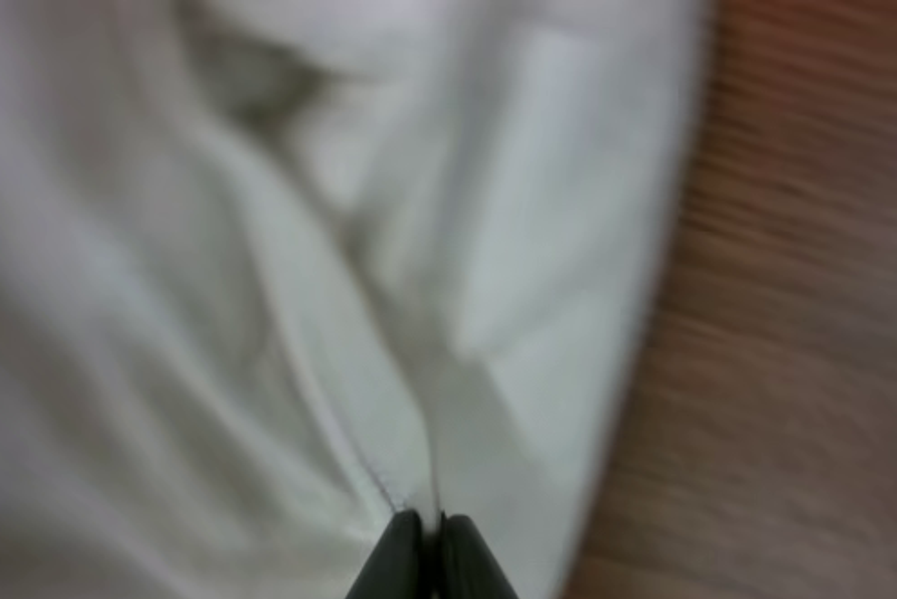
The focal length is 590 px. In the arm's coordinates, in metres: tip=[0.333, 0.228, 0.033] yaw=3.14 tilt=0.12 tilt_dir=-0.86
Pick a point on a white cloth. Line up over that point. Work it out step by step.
White cloth: pixel (140, 326)
Where the gripper would land: (458, 402)
Offset right in the picture ~ -0.078 m
Offset up in the picture ~ 0.017 m
Picture right, in the arm's axes = (cos(yaw), sin(yaw)) = (cos(3.14), sin(3.14)) = (-1.000, 0.002)
Picture up, in the arm's axes = (-sin(yaw), cos(yaw)) = (-0.002, -1.000)
Move = offset right * picture right + offset up * picture up = -0.078 * (-1.000, 0.002) + 0.017 * (-0.002, -1.000) = (0.078, -0.017) m
New position = tip + move = (0.333, 0.228) + (0.078, -0.017) = (0.411, 0.211) m
Length of the move = sqrt(0.078**2 + (-0.017)**2) = 0.080 m
Lined up already (within 0.02 m)? 0.080 >= 0.02, so no
